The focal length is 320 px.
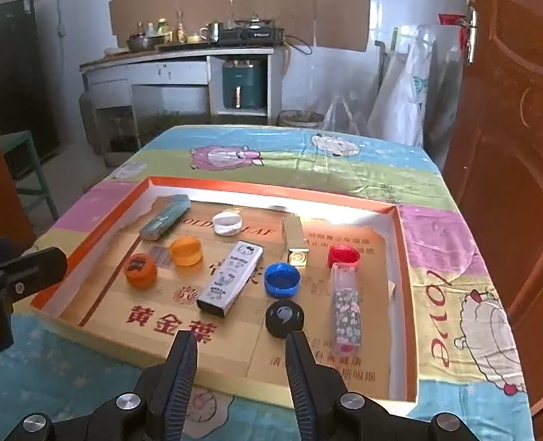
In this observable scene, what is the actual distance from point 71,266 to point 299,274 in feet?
0.689

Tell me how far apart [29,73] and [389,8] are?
2673mm

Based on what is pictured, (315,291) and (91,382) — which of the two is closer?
(91,382)

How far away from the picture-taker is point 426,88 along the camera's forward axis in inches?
49.47

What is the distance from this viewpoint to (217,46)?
1.486m

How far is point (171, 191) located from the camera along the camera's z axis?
1.269 feet

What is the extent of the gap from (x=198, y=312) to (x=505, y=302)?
0.669 m

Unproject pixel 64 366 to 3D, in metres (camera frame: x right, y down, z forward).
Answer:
(-0.161, 0.112, 0.195)

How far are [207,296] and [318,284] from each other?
0.317ft

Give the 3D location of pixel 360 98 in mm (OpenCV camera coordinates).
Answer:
(577, -788, 1913)

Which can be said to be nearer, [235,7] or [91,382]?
[91,382]

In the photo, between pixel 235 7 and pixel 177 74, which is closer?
pixel 177 74

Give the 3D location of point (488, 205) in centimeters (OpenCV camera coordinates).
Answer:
(56.1, -5.5, 69.3)

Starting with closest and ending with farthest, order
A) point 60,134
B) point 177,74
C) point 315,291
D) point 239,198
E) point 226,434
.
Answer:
point 226,434 → point 315,291 → point 239,198 → point 177,74 → point 60,134

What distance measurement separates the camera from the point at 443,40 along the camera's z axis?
1.519 metres

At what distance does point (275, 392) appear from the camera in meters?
0.174

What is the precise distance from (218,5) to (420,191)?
1985mm

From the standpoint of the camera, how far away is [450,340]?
0.755 ft

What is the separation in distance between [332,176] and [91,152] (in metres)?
2.403

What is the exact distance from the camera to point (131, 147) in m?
1.978

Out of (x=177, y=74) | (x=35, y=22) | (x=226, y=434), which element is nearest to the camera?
(x=226, y=434)

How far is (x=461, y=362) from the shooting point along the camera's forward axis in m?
0.211

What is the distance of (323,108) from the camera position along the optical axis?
78.81 inches
